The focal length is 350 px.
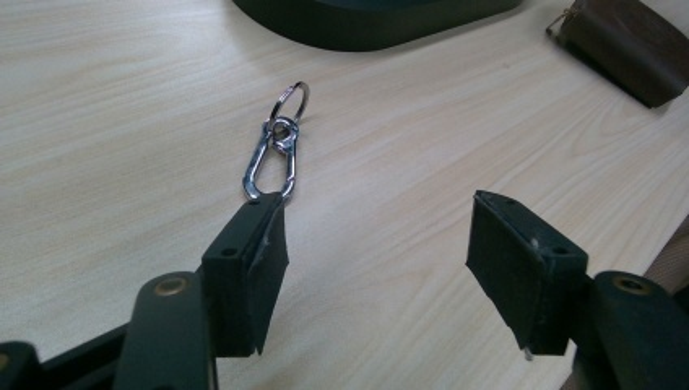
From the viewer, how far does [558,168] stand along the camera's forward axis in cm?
21.6

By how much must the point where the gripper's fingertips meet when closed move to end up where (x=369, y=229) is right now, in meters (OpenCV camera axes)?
(0.002, 0.009, 0.051)

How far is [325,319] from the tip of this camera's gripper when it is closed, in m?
0.05

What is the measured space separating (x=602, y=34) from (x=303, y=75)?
0.23 meters

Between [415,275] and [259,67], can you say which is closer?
[415,275]

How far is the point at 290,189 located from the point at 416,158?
7.3 centimetres

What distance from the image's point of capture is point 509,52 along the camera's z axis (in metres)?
0.27

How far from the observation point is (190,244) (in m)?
0.14

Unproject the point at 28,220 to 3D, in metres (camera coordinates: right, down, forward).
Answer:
(-0.120, 0.009, 0.132)

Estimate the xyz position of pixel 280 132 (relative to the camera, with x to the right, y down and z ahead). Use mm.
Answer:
(-32, -32, 178)

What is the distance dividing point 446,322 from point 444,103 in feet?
0.44

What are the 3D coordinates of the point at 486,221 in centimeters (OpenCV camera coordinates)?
(3.7, 0.7, 9.2)

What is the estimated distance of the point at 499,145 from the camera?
0.702ft

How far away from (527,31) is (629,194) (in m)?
0.16

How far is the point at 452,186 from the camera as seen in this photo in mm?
189

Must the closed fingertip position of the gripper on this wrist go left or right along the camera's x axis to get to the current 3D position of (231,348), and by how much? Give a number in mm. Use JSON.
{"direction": "left", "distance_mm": 32}

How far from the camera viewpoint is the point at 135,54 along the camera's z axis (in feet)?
0.60

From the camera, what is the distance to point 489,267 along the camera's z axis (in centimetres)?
9.2

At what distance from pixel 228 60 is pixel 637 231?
0.26m

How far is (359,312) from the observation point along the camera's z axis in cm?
14.4

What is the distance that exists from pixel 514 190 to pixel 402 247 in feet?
0.27

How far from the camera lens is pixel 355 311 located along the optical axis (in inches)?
5.66

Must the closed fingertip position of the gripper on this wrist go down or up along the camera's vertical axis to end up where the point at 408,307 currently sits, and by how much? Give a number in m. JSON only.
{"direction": "down", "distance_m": 0.040}

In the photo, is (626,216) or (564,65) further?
(564,65)

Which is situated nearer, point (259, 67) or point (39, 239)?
point (39, 239)

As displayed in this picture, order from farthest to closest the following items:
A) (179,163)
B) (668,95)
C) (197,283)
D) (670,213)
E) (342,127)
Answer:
(668,95) → (670,213) → (342,127) → (179,163) → (197,283)

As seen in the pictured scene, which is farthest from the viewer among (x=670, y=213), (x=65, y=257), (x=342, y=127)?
(x=670, y=213)
